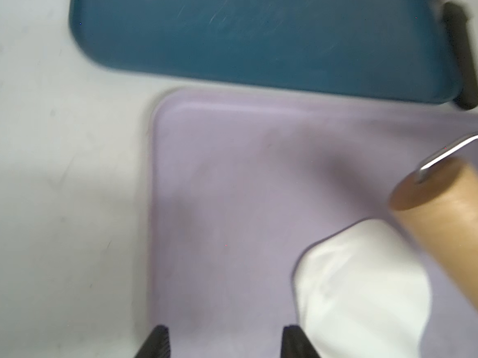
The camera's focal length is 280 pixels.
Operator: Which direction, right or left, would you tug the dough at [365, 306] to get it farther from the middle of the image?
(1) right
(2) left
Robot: (1) right
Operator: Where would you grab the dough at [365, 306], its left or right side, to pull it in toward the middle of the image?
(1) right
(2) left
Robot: (2) left
